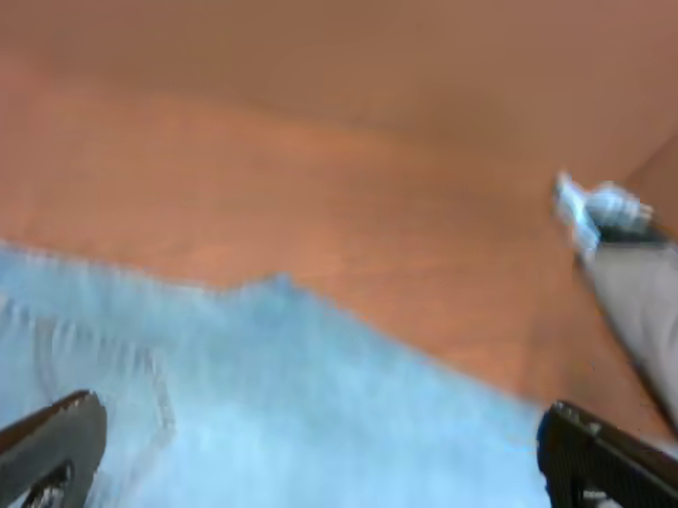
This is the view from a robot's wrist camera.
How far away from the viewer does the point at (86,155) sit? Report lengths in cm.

46.5

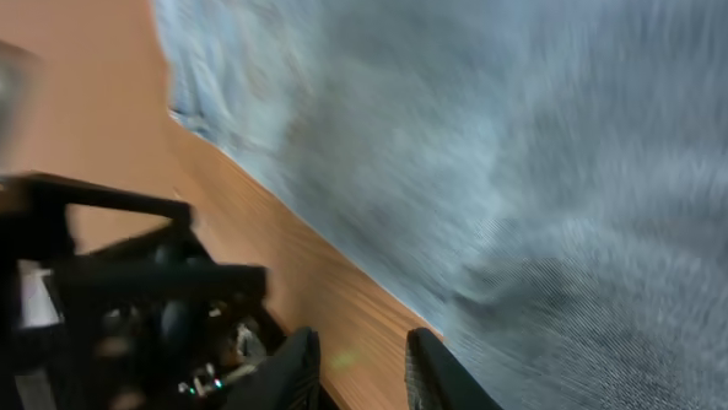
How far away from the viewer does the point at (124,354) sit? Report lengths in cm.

13.4

